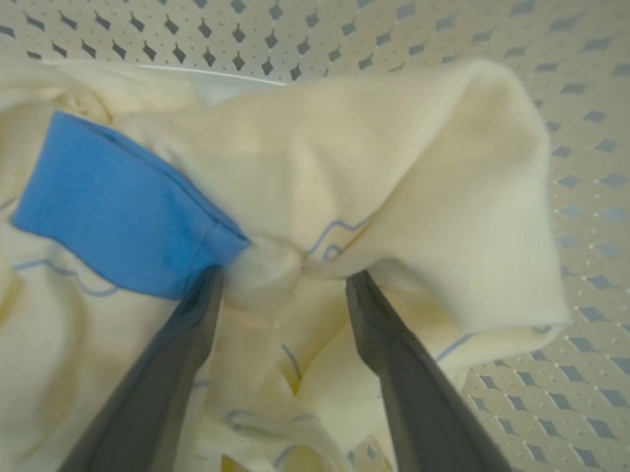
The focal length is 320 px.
Range to the spot at (538, 379) in centimeters?

20.5

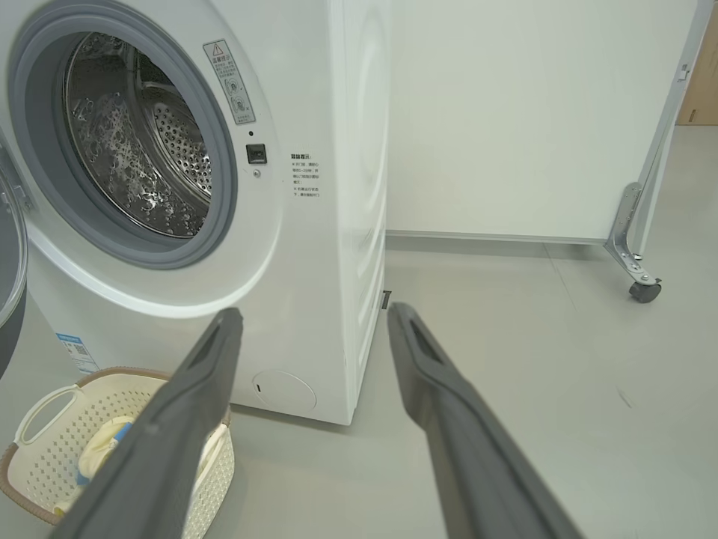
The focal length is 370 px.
Range to the spot at (488, 24) in centimeters?

81.2

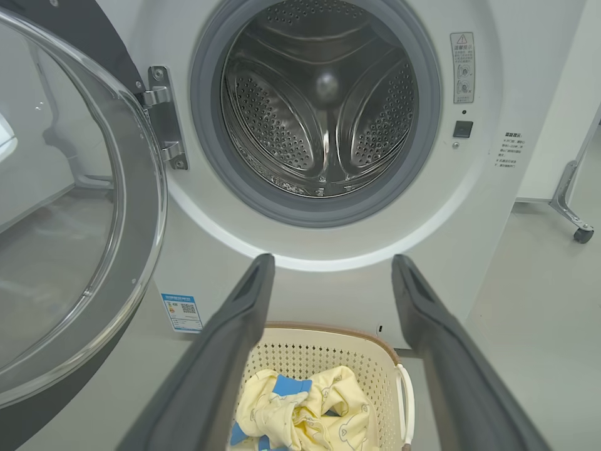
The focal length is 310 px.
Range to the spot at (39, 303) in centimeters?

29.9

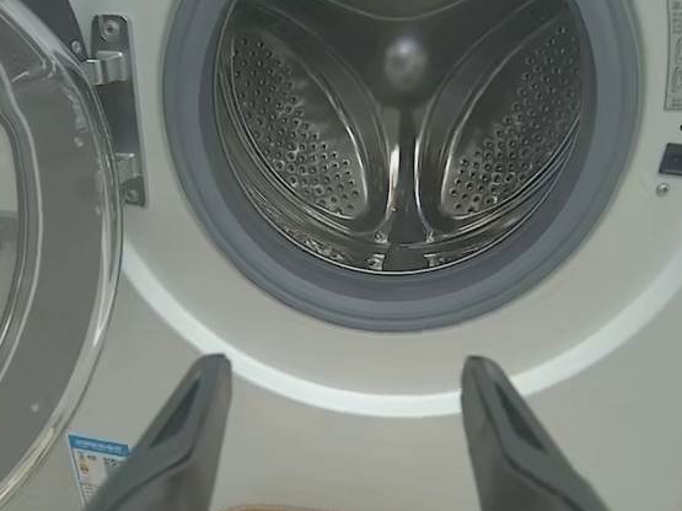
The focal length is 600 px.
Range to the spot at (615, 471) in centimeters?

50.3

